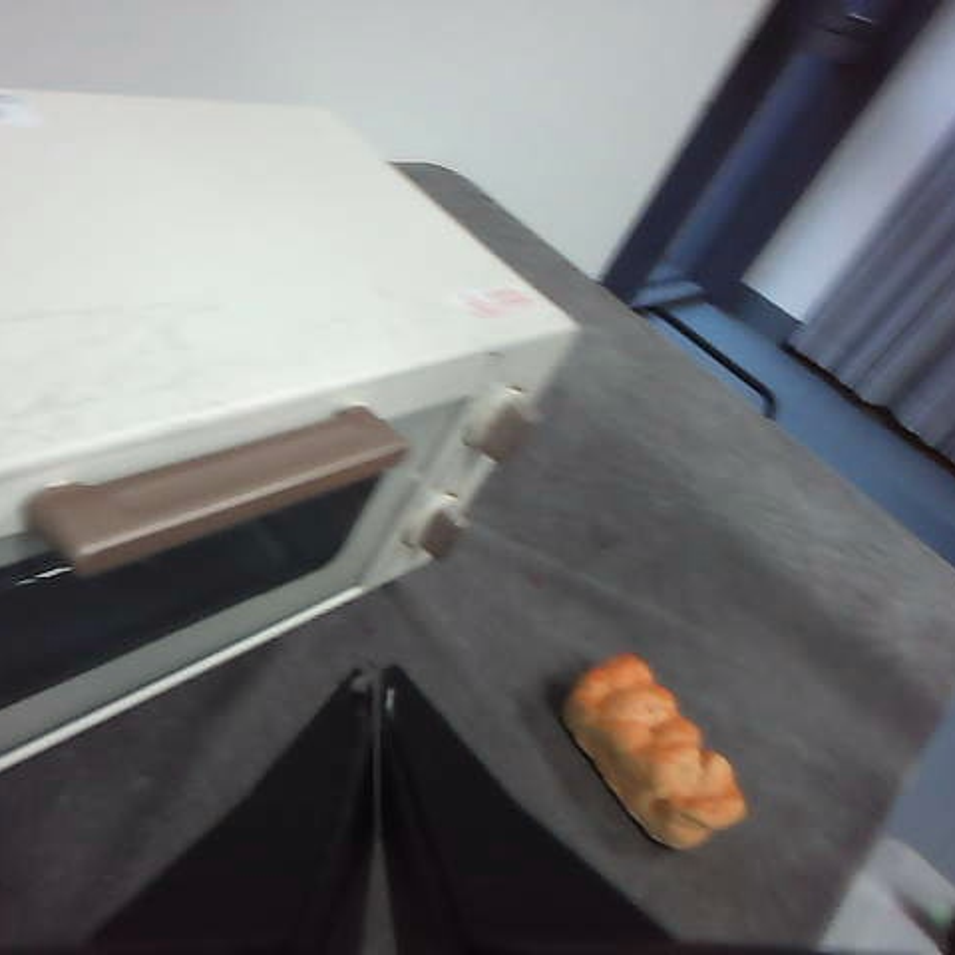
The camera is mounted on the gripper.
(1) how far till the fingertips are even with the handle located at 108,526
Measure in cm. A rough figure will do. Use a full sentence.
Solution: The axial distance from the jaws to the handle located at 108,526 is 12 cm.
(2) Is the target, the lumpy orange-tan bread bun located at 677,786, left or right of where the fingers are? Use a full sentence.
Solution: To grasp the lumpy orange-tan bread bun located at 677,786, the jaws have to slide right.
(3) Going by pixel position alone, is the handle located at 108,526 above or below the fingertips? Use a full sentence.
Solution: The handle located at 108,526 appears above the fingertips in the picture.
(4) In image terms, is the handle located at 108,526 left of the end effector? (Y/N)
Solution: Y.
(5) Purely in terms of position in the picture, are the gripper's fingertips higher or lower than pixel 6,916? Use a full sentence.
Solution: The gripper's fingertips are higher in the picture.
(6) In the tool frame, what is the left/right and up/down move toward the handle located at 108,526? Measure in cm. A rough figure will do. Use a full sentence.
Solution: The alignment correction needed for the handle located at 108,526 in the gripper frame is 8 cm left and 3 cm down.
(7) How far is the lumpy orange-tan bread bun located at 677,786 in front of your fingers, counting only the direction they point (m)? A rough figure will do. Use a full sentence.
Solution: Ignoring sideways offset, the lumpy orange-tan bread bun located at 677,786 is ahead of the fingertips along the gripper's pointing direction by 0.28 m.
